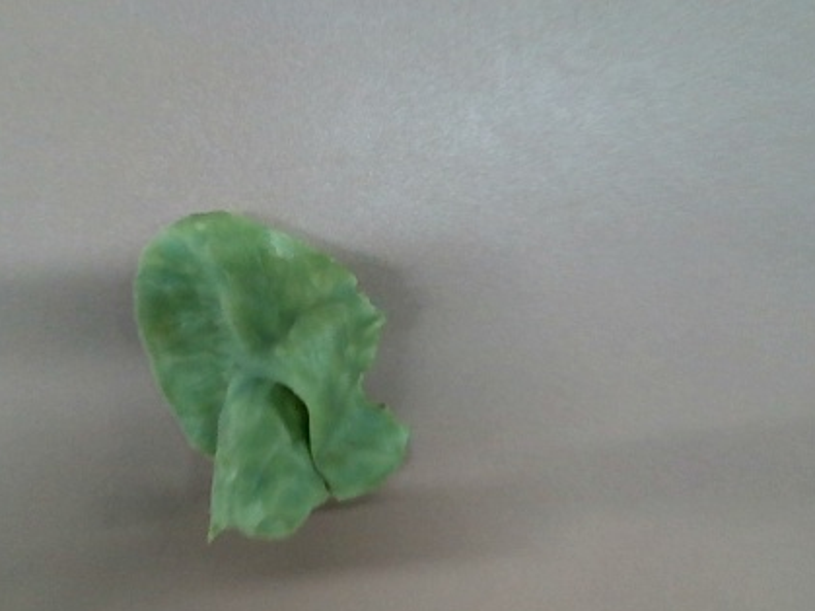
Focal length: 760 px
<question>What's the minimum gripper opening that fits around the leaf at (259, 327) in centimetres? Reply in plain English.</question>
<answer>Around 7.9 centimetres, I'd say.</answer>
